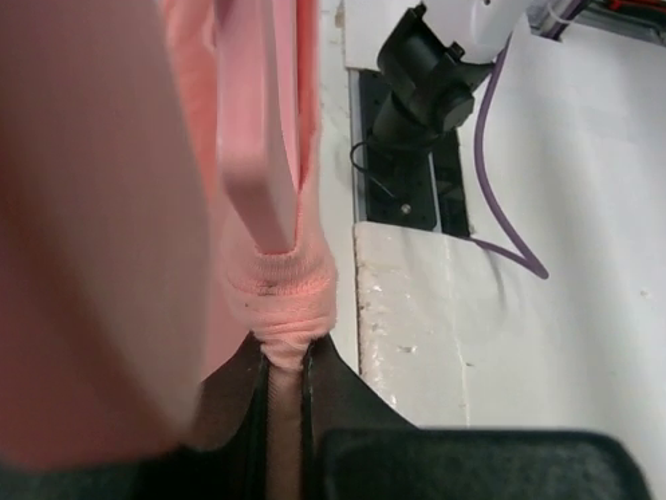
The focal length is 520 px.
| true distance the t-shirt collar at (283, 296) to pixel (606, 266) | 543 millimeters. |
| viewer distance to the t-shirt collar at (283, 296) | 110 millimeters. |
| pixel (436, 22) depth | 403 millimeters. |
| nearer to lens (pixel (606, 266) / pixel (438, 414)) | Pixel (438, 414). |
